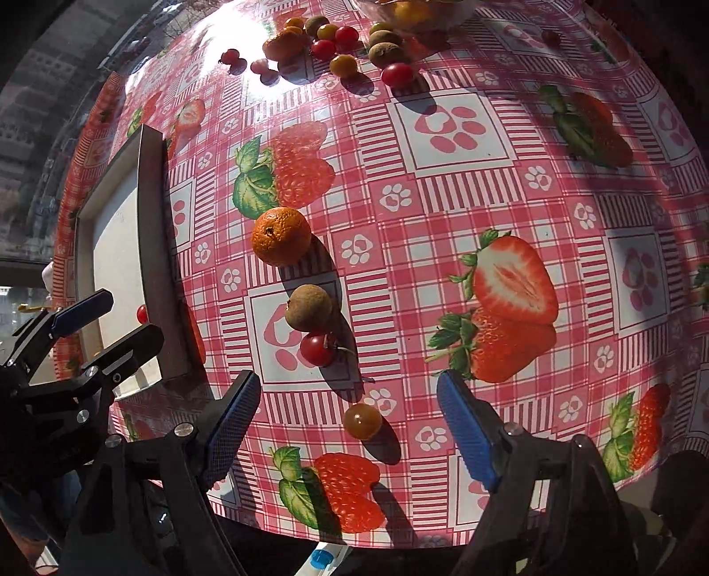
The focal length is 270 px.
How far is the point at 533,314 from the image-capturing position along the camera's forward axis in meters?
0.134

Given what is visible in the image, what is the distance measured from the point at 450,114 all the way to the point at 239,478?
33.6cm

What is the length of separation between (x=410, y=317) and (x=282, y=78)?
0.793 ft

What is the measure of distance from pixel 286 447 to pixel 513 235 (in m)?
0.211

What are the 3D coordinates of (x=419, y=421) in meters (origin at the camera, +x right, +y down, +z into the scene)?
(0.044, 0.073, 0.153)

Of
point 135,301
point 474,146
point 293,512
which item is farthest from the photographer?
point 135,301

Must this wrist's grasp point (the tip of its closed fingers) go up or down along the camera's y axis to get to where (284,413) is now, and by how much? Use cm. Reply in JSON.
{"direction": "down", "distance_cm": 4.2}

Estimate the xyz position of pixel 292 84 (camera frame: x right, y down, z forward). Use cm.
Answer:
(-5.0, -19.5, 18.3)

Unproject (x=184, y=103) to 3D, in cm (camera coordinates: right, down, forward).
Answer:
(-20.6, -25.2, 22.7)

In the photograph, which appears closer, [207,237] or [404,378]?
[404,378]

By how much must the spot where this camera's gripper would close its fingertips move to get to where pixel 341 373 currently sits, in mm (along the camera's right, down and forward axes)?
(-5, 8, 39)

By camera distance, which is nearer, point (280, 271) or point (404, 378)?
point (404, 378)

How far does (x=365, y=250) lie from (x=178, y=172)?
0.217 meters

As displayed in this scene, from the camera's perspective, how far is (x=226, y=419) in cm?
7.7

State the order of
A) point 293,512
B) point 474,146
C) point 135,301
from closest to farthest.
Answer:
1. point 474,146
2. point 293,512
3. point 135,301

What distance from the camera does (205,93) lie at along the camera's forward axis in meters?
0.217

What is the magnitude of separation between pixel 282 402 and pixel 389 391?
76 millimetres

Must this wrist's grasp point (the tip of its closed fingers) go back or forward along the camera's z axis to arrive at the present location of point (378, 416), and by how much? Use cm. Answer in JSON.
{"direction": "forward", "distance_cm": 2.0}

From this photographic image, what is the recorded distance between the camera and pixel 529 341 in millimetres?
135

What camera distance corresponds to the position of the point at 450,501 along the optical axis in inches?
5.65

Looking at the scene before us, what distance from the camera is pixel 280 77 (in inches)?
7.38

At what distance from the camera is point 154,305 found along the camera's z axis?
18.3cm

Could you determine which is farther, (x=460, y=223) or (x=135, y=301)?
(x=135, y=301)

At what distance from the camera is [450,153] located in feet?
0.486

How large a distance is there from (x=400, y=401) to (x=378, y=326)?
4.8cm

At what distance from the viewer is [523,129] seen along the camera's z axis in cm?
13.2

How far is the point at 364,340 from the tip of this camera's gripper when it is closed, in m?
0.038
